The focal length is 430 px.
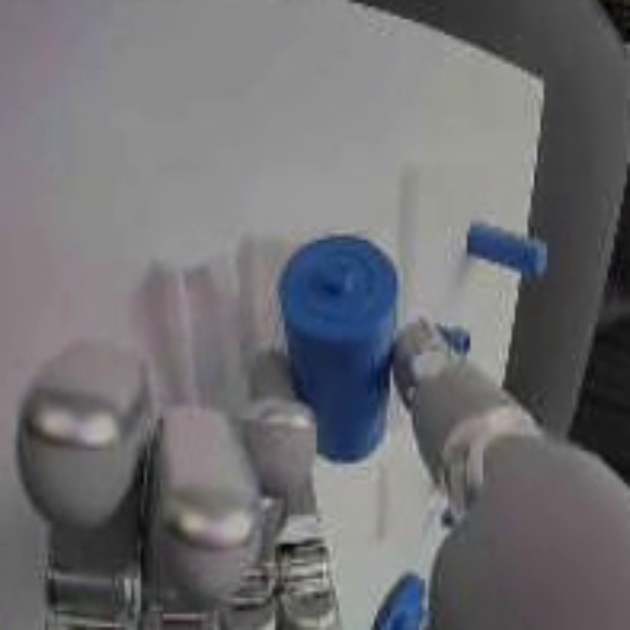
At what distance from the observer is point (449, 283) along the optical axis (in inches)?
8.67

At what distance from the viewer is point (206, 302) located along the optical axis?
5.20 inches

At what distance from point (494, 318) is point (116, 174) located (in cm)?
24.5

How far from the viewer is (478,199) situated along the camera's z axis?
0.743 ft

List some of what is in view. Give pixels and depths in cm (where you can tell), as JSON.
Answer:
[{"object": "board", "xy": [17, 196], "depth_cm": 9.1}, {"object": "upright blue cylinder", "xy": [340, 343]}]

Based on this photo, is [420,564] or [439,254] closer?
[439,254]

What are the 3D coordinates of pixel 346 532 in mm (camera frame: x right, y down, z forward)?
(16, 90, 210)

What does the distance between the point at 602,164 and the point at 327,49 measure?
0.42 meters

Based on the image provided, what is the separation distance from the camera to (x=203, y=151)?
122mm

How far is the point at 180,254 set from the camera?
0.406ft

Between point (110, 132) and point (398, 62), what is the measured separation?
111 millimetres

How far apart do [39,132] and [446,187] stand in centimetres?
16.7

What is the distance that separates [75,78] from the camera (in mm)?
96

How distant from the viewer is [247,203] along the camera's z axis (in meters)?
0.14

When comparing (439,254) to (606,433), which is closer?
(439,254)

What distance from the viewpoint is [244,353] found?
0.14 metres

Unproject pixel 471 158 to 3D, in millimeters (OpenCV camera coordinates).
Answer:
(78, -68, 215)

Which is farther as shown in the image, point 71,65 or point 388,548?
point 388,548
